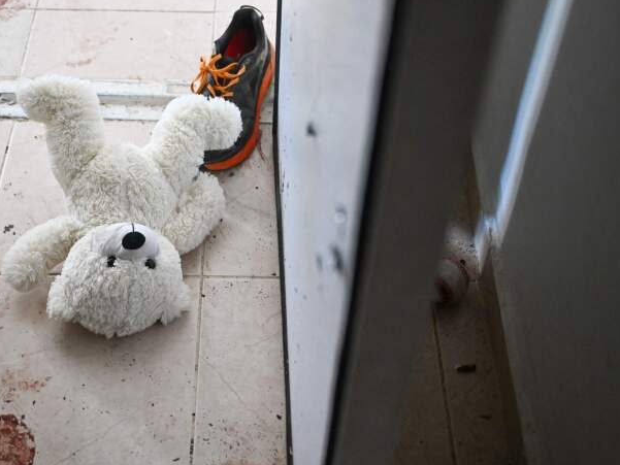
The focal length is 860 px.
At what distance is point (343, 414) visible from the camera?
2.04 ft

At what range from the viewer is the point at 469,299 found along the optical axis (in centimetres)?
148

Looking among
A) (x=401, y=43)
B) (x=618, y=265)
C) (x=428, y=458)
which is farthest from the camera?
(x=428, y=458)

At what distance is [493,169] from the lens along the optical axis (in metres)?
1.50

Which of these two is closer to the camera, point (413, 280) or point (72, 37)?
point (413, 280)

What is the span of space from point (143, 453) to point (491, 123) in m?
0.80

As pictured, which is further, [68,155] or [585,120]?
[68,155]

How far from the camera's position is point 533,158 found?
127 centimetres

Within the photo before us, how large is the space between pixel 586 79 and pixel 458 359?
0.52m

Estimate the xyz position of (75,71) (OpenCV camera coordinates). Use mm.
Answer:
(-496, -341, 1812)

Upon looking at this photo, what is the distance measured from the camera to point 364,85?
49 cm

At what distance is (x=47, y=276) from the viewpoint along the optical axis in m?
1.48

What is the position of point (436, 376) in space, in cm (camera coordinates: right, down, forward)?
(20, 23, 139)

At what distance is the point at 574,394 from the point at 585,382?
5cm

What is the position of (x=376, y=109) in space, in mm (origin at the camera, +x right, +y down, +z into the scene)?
(35, -66, 464)

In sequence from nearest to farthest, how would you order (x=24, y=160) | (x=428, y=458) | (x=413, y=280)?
(x=413, y=280)
(x=428, y=458)
(x=24, y=160)

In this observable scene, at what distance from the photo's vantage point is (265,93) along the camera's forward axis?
1739 mm

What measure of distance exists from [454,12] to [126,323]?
3.47 feet

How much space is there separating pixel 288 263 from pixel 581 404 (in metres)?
0.43

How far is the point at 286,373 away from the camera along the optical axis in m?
1.36

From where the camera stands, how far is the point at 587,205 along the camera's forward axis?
42.6 inches

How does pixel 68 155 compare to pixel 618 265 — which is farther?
pixel 68 155

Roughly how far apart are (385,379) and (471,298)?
0.92m
